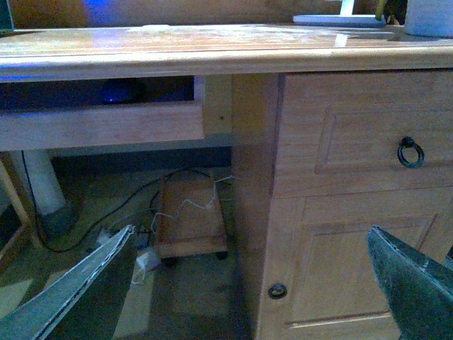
Q: How much do the fingers need to go left or right to get in line with the wooden drawer block at (340, 134) in centimeters? A rough figure will do.
A: 16 cm right
Q: Would moving the gripper 40 cm in its pointing direction leave it still before the wooden drawer block at (340, 134)?
A: no
